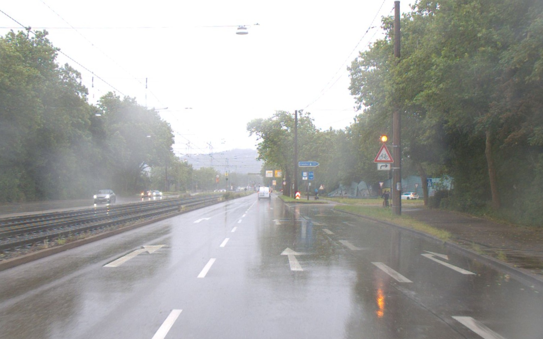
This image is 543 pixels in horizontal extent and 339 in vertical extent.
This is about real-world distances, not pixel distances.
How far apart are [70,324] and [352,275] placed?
3003cm

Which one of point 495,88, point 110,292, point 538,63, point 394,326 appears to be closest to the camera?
point 394,326

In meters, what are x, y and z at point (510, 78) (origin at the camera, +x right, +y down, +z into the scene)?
(9.90, -3.62, 26.48)

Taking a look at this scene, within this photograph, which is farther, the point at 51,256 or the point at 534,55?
the point at 534,55

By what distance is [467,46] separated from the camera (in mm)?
29490

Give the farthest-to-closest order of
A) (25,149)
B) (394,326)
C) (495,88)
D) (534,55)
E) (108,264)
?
(25,149), (495,88), (534,55), (108,264), (394,326)

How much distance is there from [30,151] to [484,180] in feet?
165

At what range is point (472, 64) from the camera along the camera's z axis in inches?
1121

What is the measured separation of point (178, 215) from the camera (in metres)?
34.6

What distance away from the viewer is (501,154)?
31551 mm

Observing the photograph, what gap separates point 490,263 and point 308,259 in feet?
208

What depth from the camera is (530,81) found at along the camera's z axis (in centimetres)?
2561

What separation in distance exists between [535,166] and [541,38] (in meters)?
4.77

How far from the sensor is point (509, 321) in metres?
7.77

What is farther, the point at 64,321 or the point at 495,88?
the point at 495,88

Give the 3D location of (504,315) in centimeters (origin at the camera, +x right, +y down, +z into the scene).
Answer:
(304, 182, 827)

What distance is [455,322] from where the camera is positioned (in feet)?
25.4

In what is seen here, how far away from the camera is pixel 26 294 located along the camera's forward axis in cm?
911

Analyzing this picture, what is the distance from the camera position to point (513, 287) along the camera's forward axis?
35.3ft

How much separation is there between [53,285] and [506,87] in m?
21.2

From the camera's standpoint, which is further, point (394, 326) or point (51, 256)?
point (51, 256)

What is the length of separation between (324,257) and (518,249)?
60.8 meters

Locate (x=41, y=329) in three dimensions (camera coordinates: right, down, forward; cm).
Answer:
(-258, 171, 714)
